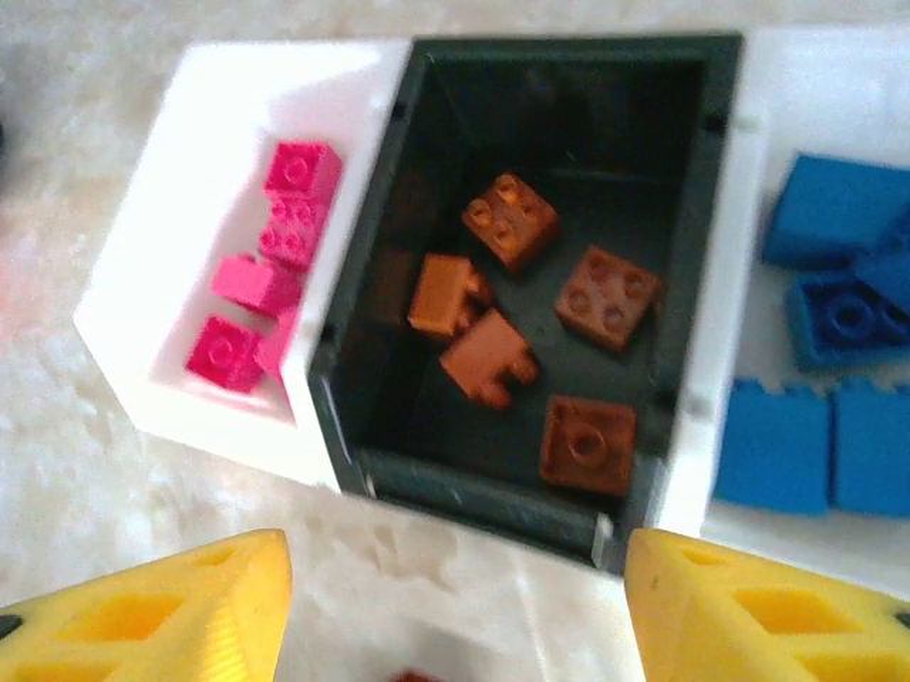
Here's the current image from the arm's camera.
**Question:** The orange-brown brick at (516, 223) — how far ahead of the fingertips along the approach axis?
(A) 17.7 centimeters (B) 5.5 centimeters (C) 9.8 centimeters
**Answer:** (A)

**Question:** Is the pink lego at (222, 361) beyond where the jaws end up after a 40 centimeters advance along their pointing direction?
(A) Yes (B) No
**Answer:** (B)

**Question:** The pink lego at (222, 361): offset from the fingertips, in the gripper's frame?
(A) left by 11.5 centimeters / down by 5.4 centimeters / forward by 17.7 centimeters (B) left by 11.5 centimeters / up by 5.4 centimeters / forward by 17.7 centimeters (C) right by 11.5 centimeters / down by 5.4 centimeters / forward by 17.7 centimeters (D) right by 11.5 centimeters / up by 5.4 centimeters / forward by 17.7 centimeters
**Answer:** (A)

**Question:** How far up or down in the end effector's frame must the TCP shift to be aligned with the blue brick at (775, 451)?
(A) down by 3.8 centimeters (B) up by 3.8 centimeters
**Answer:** (A)

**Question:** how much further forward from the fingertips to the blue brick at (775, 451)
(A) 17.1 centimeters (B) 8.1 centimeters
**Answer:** (B)

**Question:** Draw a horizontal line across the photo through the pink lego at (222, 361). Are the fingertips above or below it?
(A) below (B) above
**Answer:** (A)

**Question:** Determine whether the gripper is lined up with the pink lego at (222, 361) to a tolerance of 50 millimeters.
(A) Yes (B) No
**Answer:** (B)

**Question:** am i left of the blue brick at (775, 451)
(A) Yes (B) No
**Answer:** (A)

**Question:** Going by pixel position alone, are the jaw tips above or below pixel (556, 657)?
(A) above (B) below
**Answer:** (A)

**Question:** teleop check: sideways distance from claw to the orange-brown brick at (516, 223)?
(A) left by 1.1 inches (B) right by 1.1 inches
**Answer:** (B)

